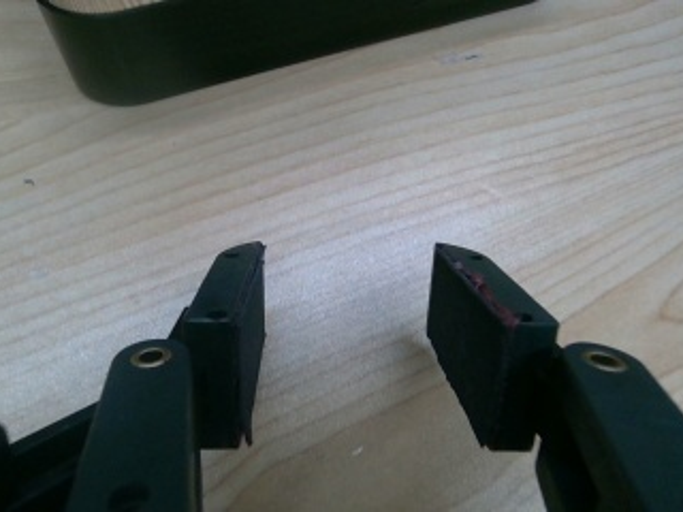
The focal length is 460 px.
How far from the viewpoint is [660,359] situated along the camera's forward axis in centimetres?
12.2

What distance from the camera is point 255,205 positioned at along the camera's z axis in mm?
128

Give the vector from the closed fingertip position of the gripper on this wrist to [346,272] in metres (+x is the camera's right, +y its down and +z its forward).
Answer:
(0.001, -0.003, 0.008)

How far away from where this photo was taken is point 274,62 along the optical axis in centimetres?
15.5

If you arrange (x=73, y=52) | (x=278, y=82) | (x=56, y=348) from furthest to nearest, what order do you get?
1. (x=278, y=82)
2. (x=73, y=52)
3. (x=56, y=348)

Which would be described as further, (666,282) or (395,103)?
(395,103)

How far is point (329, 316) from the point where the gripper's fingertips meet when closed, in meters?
0.008

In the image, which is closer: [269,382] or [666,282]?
[269,382]

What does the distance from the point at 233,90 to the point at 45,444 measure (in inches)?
4.80

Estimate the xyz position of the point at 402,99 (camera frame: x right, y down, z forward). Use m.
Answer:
(0.020, -0.053, 0.159)

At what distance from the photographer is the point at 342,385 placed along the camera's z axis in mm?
106

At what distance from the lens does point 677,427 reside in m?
0.058

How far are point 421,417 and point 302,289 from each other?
4.1 centimetres

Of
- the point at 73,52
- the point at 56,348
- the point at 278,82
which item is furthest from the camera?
the point at 278,82

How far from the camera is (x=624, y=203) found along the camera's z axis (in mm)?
148

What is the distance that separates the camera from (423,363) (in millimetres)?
112

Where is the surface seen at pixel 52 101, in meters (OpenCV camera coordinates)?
(-0.091, -0.049, 0.137)

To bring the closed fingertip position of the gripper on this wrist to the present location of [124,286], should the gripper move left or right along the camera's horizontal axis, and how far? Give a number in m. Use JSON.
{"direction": "left", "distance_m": 0.054}

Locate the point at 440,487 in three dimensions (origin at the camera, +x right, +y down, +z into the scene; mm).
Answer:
(21, 48, 98)

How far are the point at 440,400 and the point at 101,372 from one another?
0.253 ft

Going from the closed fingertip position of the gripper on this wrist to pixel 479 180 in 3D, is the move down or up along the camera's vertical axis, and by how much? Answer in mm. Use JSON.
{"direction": "up", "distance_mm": 31}

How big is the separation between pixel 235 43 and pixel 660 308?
0.143 metres

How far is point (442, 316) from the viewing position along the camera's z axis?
93mm

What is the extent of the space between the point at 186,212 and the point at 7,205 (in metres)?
0.048

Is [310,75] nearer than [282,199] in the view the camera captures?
No

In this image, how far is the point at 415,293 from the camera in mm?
121

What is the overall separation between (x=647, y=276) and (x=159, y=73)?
0.152m
